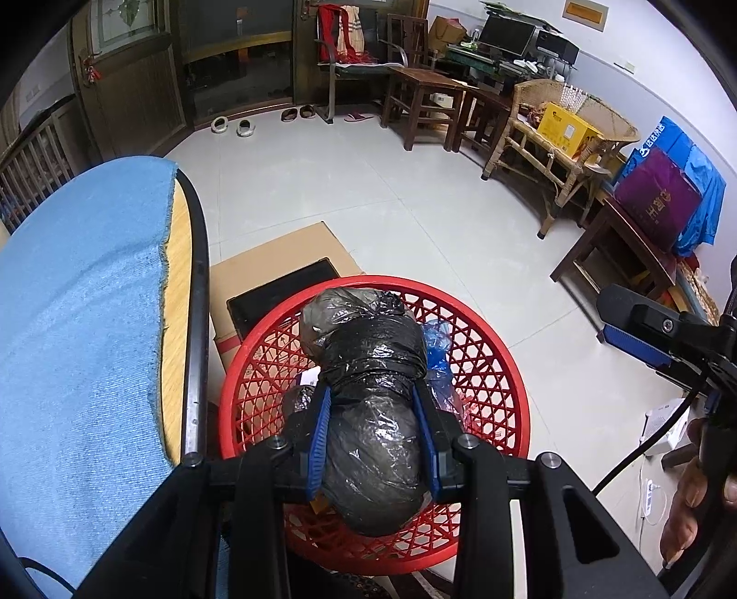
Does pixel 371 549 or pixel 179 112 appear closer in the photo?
pixel 371 549

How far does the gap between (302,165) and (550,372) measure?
1.526 m

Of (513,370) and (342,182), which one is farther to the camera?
(342,182)

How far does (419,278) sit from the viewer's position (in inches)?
39.84

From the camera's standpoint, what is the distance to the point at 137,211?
0.217 m

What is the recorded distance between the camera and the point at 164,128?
132.7 centimetres

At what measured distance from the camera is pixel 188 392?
0.138 meters

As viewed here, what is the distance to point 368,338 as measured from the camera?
0.376ft

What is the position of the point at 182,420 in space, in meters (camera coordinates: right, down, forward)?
(-0.106, 0.060, 0.129)

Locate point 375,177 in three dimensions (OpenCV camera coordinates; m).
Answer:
(0.044, -0.717, 1.330)

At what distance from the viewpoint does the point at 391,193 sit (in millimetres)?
1264

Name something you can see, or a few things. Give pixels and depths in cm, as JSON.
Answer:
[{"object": "round red plastic lattice basket", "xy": [488, 364], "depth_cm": 24.4}]

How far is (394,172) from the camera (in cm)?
137.4

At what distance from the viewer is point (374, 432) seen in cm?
8.6

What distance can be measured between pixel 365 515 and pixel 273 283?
0.360 metres

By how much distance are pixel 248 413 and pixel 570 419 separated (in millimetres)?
1035

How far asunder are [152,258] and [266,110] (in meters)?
2.498

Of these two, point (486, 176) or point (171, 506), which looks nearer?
point (171, 506)
